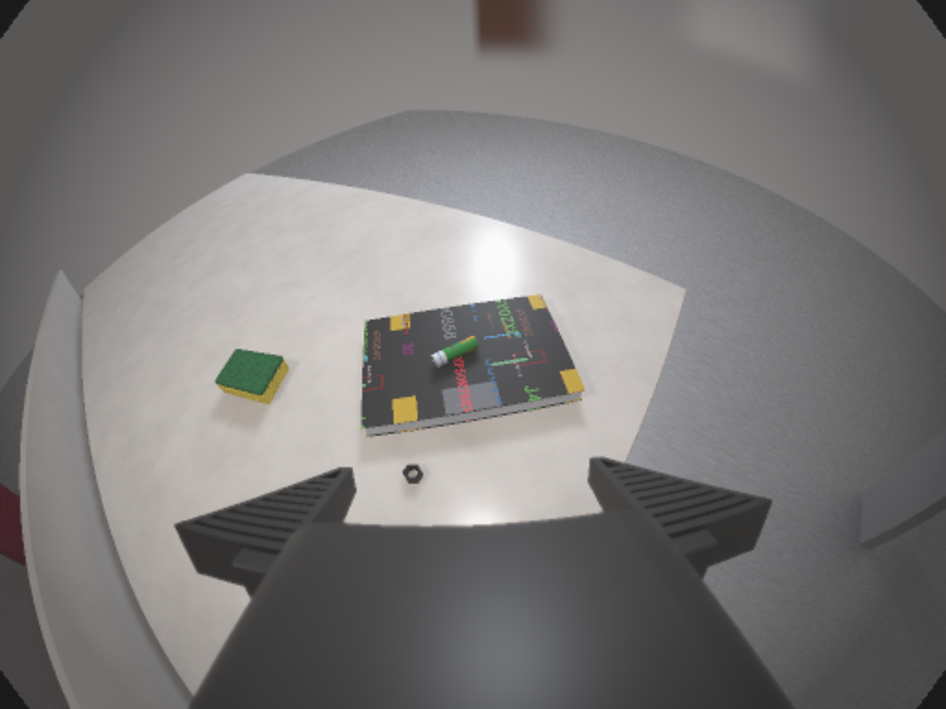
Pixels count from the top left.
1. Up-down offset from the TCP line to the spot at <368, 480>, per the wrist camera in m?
down: 0.115
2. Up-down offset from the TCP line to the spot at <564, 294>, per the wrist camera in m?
up: 0.052
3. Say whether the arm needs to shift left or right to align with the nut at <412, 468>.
left
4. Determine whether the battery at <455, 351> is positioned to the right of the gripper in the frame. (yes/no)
No.
